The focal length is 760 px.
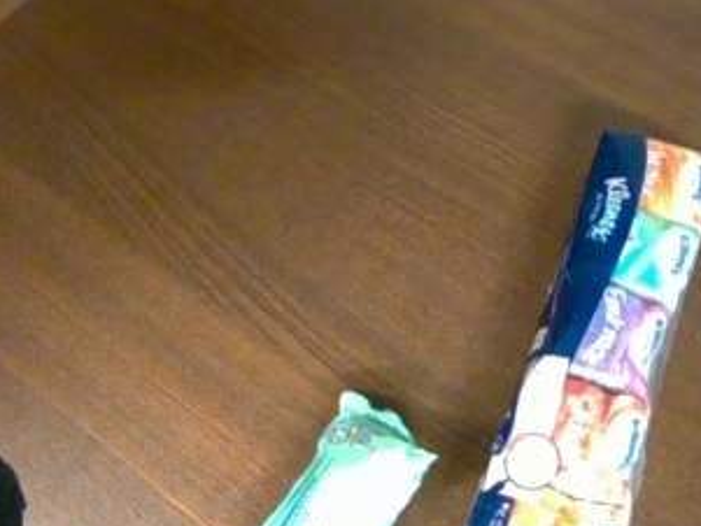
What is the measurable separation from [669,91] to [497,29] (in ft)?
0.445

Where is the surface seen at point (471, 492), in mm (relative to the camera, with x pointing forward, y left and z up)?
(416, -67, -126)

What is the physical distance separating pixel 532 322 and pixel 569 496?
0.411 ft

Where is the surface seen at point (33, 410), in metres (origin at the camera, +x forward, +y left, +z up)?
(0.472, 0.184, -0.086)

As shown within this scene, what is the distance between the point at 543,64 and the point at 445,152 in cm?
10.5

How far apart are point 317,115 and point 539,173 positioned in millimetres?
161

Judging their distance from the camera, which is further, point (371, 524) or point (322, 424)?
point (322, 424)

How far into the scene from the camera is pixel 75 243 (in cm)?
51.9

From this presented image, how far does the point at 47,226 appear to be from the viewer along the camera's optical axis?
0.527 metres

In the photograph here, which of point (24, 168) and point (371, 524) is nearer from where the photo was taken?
point (371, 524)

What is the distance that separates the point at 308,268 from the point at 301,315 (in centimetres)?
3.1

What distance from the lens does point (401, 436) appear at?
0.396 metres

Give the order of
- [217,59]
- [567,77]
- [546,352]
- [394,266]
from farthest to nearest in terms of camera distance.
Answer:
[217,59] → [567,77] → [394,266] → [546,352]

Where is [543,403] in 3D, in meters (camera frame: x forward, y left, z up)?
(0.372, -0.097, -0.070)

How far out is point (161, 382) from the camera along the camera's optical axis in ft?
1.538

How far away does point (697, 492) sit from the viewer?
399 mm

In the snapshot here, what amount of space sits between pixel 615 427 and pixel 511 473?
0.183ft

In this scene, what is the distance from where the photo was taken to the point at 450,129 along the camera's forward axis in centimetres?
52.1

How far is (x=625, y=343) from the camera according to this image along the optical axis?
0.378 meters

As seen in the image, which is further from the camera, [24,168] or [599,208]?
[24,168]

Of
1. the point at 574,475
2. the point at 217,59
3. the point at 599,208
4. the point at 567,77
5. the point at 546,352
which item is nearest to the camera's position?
the point at 574,475

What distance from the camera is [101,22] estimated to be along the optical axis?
0.602m

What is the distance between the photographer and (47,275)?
51.1 centimetres
